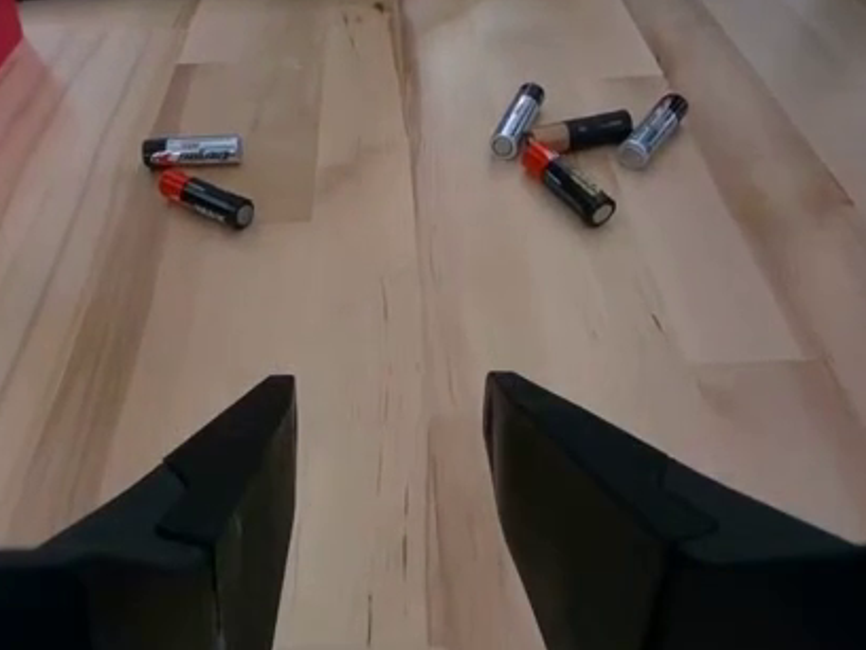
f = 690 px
If a tool must reach the red-tipped battery @ (189, 191) from the side not facing the silvery battery @ (524, 111), is that right or left, from the camera's view?
left

After a horizontal flip of the image, would the silvery battery @ (524, 111) sit on the left side of the red-tipped battery @ (189, 191)?
yes

